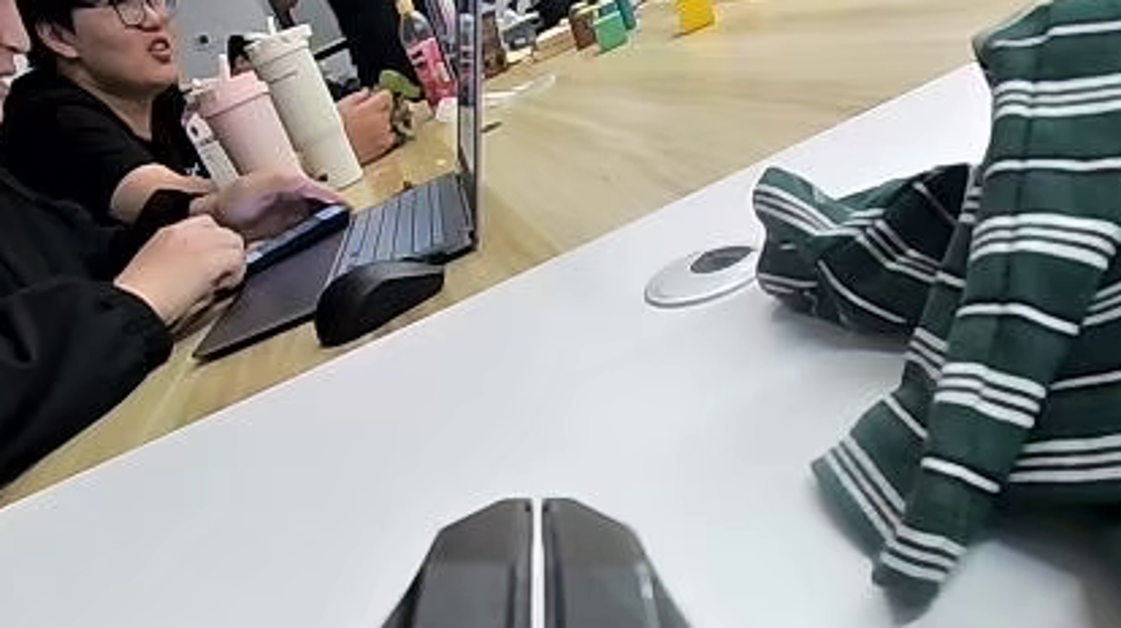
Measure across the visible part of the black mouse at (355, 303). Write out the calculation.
Real size ≈ 8.5 cm
Edge pixels: (314, 324), (431, 266)
Size in pixels = √((431 − 314)² + (324 − 266)²) = 131 px
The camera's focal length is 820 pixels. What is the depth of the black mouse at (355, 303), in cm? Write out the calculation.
Distance = focal length × real size ÷ size in pixels = 820 × 8.5 ÷ 131 = 53.2 cm
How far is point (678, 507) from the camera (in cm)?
24.8
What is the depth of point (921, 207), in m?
0.243
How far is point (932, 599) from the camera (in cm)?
18.5
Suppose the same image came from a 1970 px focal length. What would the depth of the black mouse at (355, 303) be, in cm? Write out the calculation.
Distance = focal length × real size ÷ size in pixels = 1970 × 8.5 ÷ 131 = 127.8 cm
